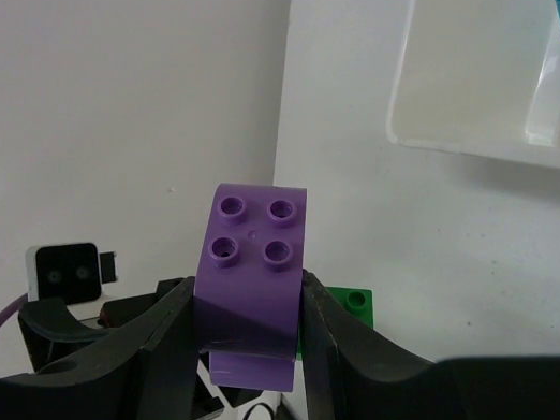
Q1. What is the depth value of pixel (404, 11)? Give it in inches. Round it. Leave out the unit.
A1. 16

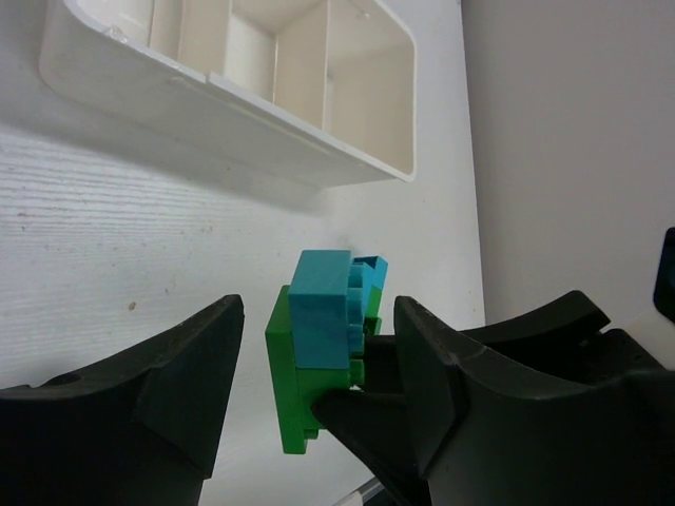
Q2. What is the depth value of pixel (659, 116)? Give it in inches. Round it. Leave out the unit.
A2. 22

